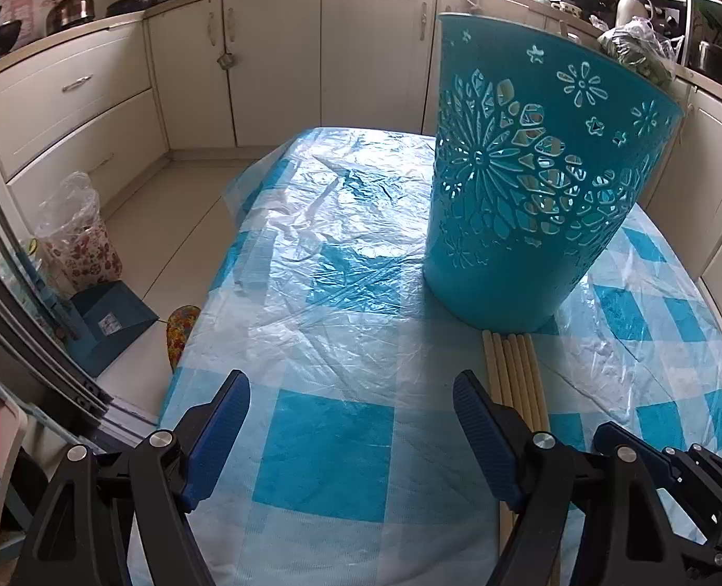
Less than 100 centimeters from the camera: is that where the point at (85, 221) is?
yes
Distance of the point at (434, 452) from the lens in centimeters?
13.1
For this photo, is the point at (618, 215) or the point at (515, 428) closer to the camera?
point at (515, 428)
